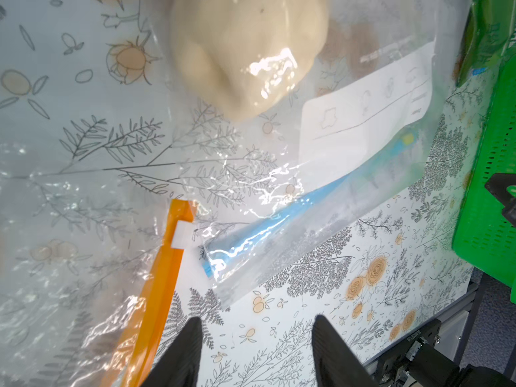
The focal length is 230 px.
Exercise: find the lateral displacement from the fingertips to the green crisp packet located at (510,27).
Close to 0.250 m to the right.
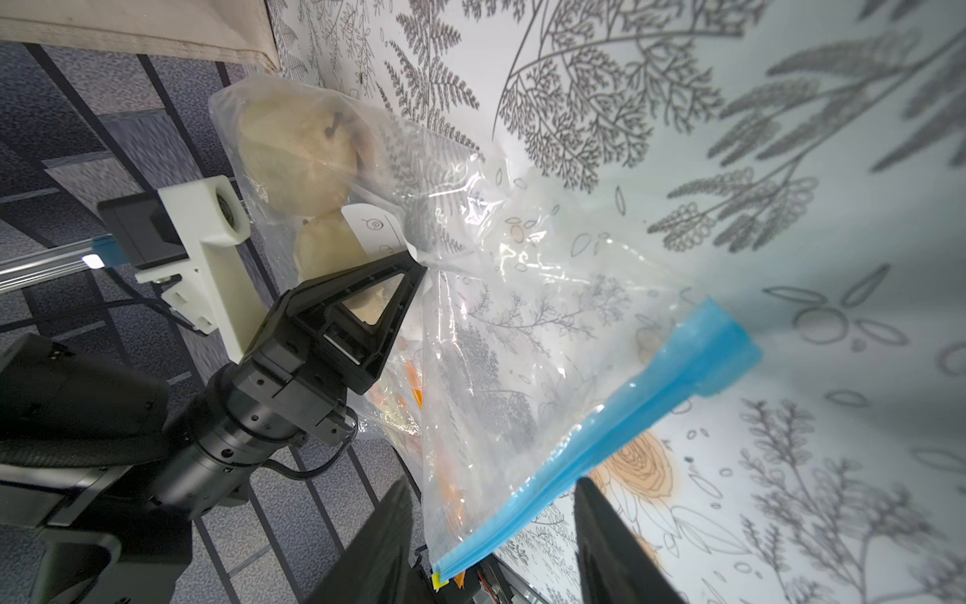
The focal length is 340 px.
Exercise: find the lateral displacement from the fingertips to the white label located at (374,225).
Close to 0.072 m to the left.
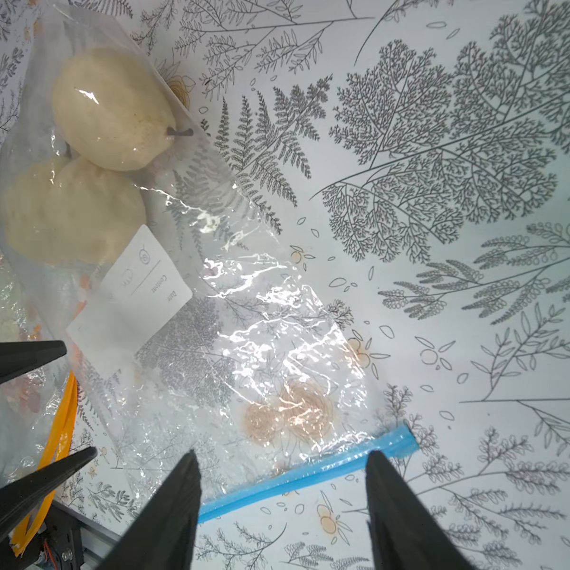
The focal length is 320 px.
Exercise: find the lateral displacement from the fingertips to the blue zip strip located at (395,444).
Close to 0.065 m to the right.
